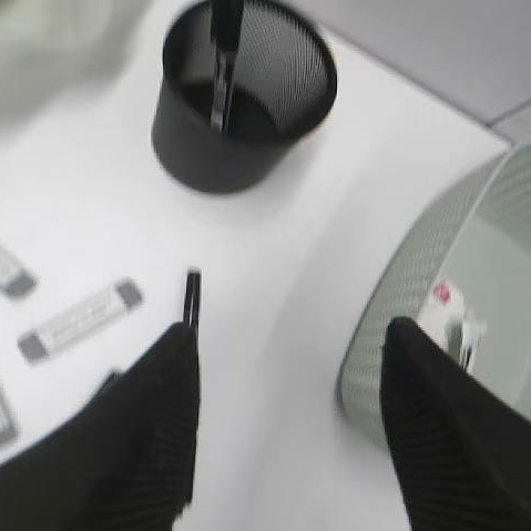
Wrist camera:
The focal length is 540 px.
**The waste paper near (455, 322) must be brought in line with the gripper. Does it move left or right in the image?**
Left

**In which direction, left or right, would the basket near (520, 298) need to slide to be horizontally centred in this wrist-camera image?**
Left

**Does the gripper overshoot the waste paper near (455, 322) with its fingertips when it advances 40 centimeters in its pointing direction? Return a boolean.**
True

